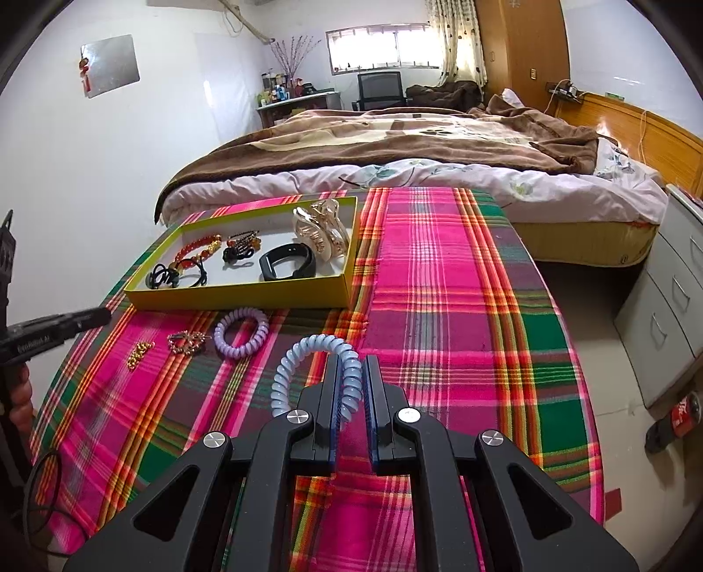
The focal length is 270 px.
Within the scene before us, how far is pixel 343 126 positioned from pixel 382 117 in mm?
529

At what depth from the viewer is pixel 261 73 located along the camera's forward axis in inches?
78.47

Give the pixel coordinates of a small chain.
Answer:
[139,353]

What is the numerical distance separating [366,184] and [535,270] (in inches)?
19.21

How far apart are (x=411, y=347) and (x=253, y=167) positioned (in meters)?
0.784

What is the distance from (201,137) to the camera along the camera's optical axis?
150.9cm

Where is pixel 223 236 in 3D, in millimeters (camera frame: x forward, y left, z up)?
(350, 180, 85)

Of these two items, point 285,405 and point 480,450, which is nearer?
point 480,450

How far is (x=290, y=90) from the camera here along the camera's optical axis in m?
2.127

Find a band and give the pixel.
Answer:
[288,262]

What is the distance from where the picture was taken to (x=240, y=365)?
19.3 centimetres

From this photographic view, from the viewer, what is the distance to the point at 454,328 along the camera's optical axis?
19.2cm

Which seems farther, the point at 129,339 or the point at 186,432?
the point at 129,339

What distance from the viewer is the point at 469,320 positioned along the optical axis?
19.5 cm

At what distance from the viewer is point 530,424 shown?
12.6cm

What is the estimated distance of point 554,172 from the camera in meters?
0.574

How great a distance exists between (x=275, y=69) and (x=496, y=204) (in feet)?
9.869

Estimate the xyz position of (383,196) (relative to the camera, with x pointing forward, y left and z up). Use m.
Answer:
(0.374, -0.050, 0.144)

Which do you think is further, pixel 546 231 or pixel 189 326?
pixel 546 231
